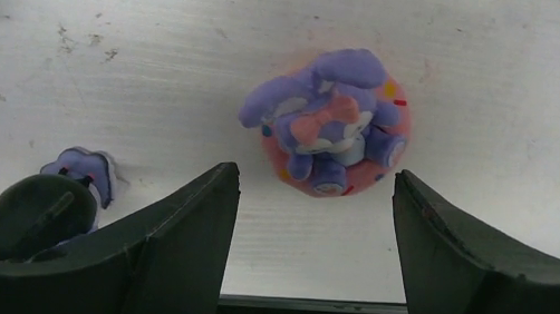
> What's the distance from the claw tips to the purple rabbit near [325, 115]? (Unit: centimetres) Roughly is fine. Format: JSON
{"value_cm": 2}
